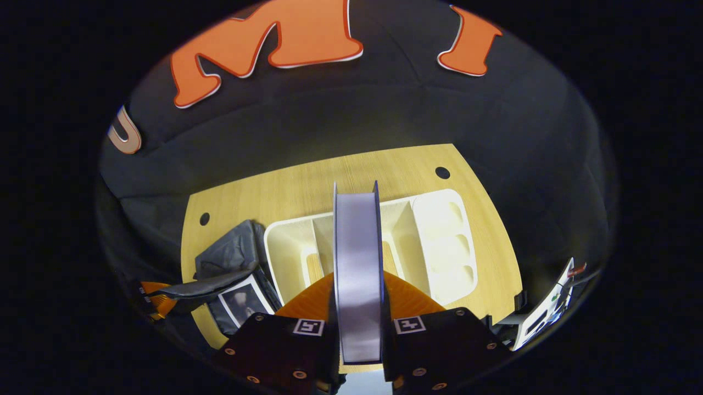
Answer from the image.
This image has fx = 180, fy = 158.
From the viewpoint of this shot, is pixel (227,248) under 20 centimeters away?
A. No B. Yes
A
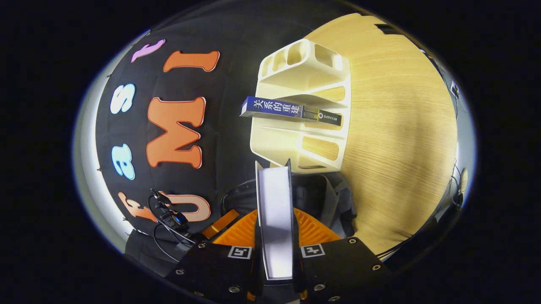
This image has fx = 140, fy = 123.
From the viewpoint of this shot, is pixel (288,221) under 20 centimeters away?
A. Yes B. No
A
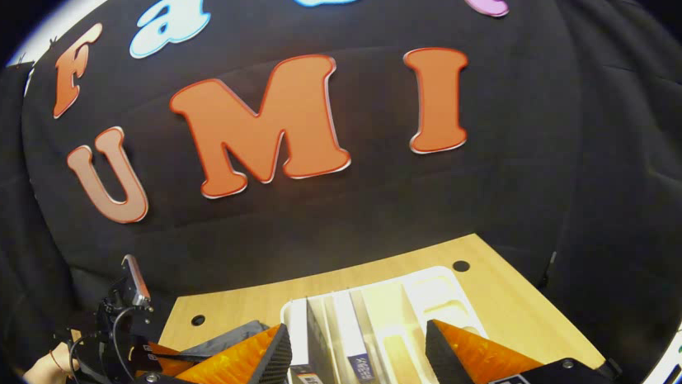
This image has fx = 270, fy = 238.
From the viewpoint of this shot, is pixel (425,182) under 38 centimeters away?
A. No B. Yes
A
